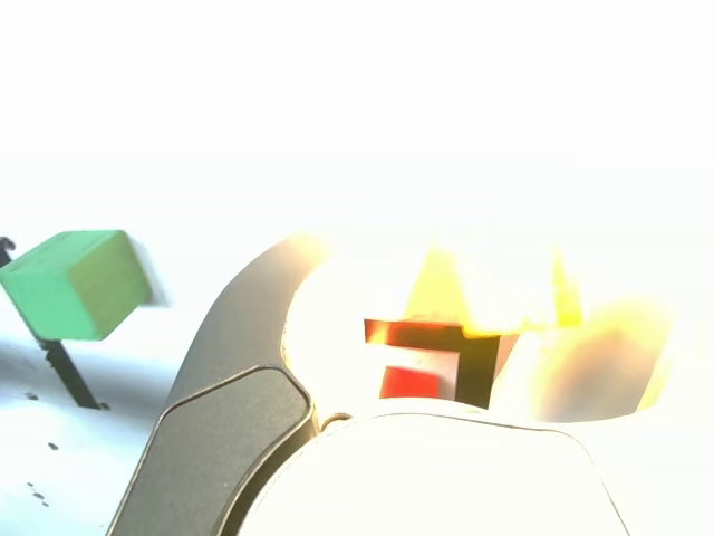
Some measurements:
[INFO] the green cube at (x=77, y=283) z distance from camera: 19.1 centimeters
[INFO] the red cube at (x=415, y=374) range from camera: 23.0 centimeters
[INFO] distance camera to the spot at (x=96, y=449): 35.3 centimeters
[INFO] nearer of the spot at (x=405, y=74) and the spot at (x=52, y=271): The spot at (x=405, y=74)
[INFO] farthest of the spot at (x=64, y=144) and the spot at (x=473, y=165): The spot at (x=64, y=144)
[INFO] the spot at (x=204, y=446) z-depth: 6.2 centimeters
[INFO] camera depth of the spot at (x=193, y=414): 6.7 centimeters
